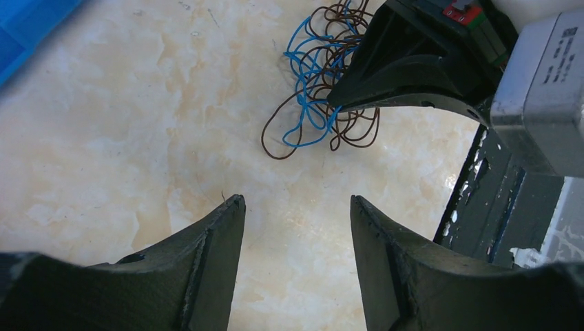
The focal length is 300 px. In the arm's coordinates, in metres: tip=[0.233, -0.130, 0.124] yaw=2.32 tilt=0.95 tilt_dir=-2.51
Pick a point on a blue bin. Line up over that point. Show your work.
Blue bin: at (29, 16)
Where the gripper would land: (275, 197)
Error right in the image ~ -0.163 m
Error up in the image ~ 0.116 m
Image right, in the arm's axes = (cos(yaw), sin(yaw)) = (cos(2.32), sin(2.32)) = (-0.681, 0.732)
Image up, in the arm's axes = (-sin(yaw), cos(yaw)) = (-0.732, -0.681)
Move = error right * image right + error up * image up = -0.163 * (-0.681, 0.732) + 0.116 * (-0.732, -0.681) = (0.026, -0.198) m
Target = tip + move = (0.233, -0.130) + (0.026, -0.198) = (0.259, -0.328) m
Length of the move = sqrt(0.026**2 + (-0.198)**2) = 0.200 m
Already lined up (within 0.02 m)? 0.200 >= 0.02, so no
